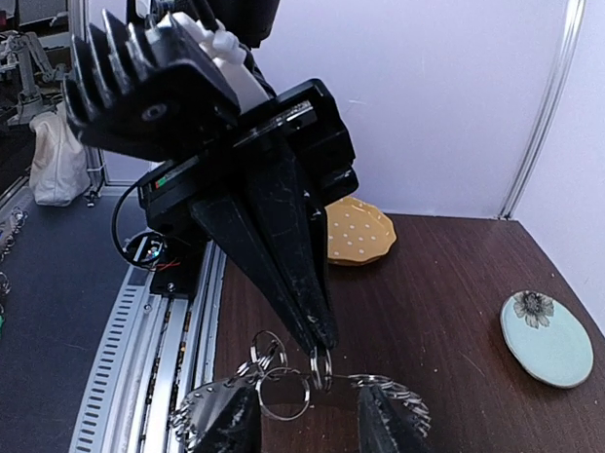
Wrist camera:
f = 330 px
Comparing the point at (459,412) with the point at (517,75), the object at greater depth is the point at (517,75).
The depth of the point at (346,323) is 45 cm.
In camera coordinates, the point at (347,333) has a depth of 43 cm.
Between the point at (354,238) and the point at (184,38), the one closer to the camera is the point at (184,38).
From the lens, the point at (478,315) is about 47 cm away.
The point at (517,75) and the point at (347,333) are 65 cm apart.
